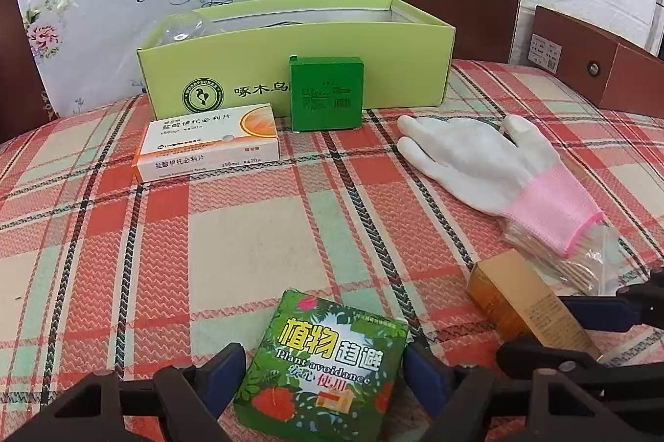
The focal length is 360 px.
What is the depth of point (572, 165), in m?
0.285
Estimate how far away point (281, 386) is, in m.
0.139
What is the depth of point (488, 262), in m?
0.177
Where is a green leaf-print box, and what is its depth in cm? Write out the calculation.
Pixel: (323, 370)
Edges: (254, 354), (391, 395)
Size in pixels = sqrt((391 - 254)^2 + (395 - 354)^2) = 143 px
Real size: about 5.9 cm
Distance from the camera = focal length * real size / size in pixels = 360 * 5.9 / 143 = 14.9 cm
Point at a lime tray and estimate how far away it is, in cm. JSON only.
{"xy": [410, 64], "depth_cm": 28.9}
